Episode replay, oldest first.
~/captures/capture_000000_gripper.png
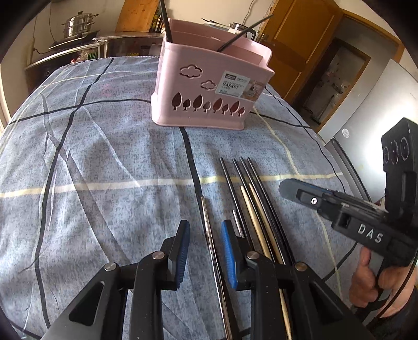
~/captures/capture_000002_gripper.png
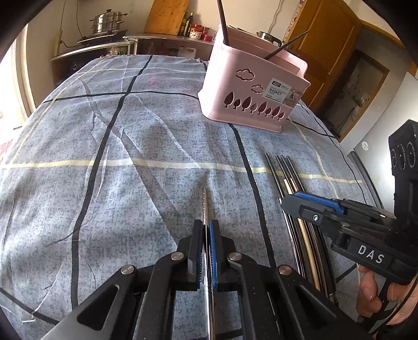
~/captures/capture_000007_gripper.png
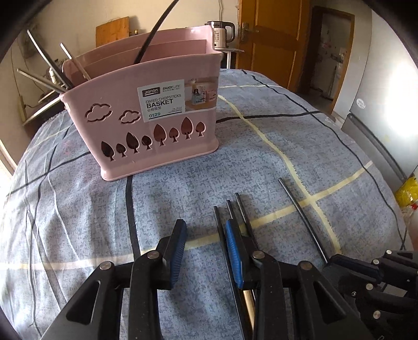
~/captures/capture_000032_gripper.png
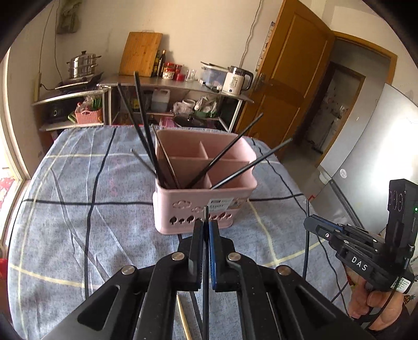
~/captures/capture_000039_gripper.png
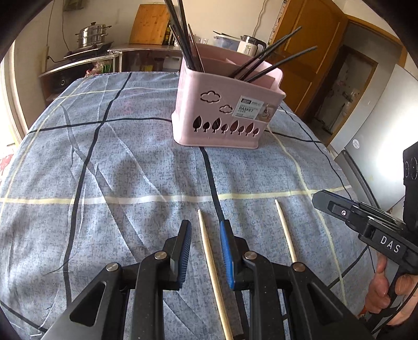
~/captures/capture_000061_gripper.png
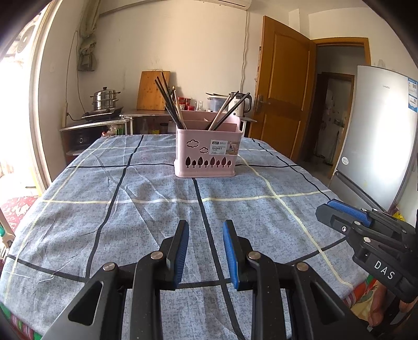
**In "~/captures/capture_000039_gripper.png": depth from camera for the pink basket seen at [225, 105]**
around 0.190 metres

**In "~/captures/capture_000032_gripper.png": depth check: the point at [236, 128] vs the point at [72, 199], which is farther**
the point at [236, 128]

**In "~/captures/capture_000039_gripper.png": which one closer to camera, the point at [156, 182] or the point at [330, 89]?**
the point at [156, 182]

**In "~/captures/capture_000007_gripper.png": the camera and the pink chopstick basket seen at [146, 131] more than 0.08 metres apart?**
yep

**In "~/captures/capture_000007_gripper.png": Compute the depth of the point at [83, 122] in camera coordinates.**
around 0.101 metres

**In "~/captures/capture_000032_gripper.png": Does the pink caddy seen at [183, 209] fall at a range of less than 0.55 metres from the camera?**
yep

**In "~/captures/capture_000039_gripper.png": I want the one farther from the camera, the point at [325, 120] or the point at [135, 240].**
the point at [325, 120]

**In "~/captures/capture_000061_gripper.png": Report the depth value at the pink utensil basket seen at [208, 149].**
around 0.347 metres

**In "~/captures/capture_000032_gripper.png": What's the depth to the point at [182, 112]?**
around 1.351 metres

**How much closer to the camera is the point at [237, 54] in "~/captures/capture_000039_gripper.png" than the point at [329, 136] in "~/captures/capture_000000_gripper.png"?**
1.884 metres

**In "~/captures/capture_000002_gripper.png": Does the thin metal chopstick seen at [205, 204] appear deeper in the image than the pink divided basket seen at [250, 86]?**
nope

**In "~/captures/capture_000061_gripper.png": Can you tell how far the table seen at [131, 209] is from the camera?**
around 0.245 metres

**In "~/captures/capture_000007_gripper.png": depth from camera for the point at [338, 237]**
around 0.112 metres

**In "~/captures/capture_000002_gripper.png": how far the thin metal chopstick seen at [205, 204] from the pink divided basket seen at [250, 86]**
around 0.165 metres

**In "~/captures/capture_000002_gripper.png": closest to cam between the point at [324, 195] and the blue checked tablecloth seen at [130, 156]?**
the blue checked tablecloth seen at [130, 156]

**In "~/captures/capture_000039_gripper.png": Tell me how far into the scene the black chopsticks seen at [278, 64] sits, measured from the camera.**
around 0.141 metres

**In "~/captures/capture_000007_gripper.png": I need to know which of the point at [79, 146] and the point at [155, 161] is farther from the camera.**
the point at [79, 146]

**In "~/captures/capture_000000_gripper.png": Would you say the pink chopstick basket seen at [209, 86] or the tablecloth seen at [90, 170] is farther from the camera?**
the pink chopstick basket

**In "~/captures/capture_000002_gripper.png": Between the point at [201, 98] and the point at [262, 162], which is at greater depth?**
the point at [201, 98]

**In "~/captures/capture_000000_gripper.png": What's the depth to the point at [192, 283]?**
around 0.109 metres

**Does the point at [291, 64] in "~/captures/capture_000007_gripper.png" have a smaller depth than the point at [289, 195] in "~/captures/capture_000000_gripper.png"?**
nope

